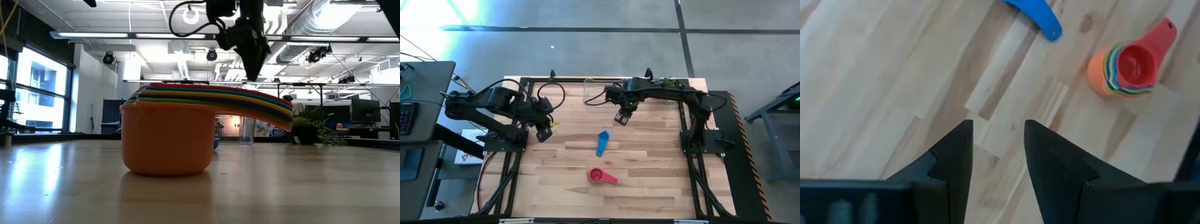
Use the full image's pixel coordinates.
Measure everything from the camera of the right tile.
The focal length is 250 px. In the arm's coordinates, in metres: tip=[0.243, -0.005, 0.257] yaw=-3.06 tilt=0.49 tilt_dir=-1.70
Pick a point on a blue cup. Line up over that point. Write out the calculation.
Blue cup: pixel (1028, 2)
Going straight down, the gripper lands at: (967, 124)
Gap right in the image ≈ 0.092 m
Gap up in the image ≈ 0.188 m
Image right, in the arm's axes = (cos(yaw), sin(yaw)) = (cos(-3.06), sin(-3.06)) = (-0.997, -0.082)
Image up, in the arm's axes = (-sin(yaw), cos(yaw)) = (0.082, -0.997)
Move = gap right · image right + gap up · image up = 0.092 · (-0.997, -0.082) + 0.188 · (0.082, -0.997) = (-0.076, -0.195) m
New position = tip + move = (0.243, -0.005) + (-0.076, -0.195) = (0.167, -0.200) m
Distance to move = √((-0.076)² + (-0.195)²) = 0.209 m
Already lined up (within 0.02 m)? 0.209 ≥ 0.02, so no
